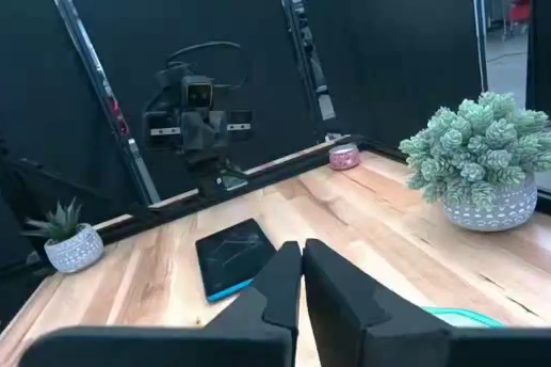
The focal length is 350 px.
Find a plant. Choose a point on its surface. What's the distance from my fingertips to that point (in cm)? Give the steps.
Where the fingertips would meet: at (300, 253), depth: about 10.9 cm
Plant: at (482, 145), depth: about 33.1 cm
Ahead = object depth - fingertip depth = 33.1 - 10.9 = 22.2 cm
Right of the fingertips: about 19.8 cm
Down from the fingertips: about -6.6 cm
Distance = sqrt(ahead^2 + right^2 + down^2) = sqrt(22.2^2 + 19.8^2 + (-6.6)^2) = 30.5 cm
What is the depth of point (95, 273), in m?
0.618
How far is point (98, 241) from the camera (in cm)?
67.6
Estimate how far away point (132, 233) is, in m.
0.747
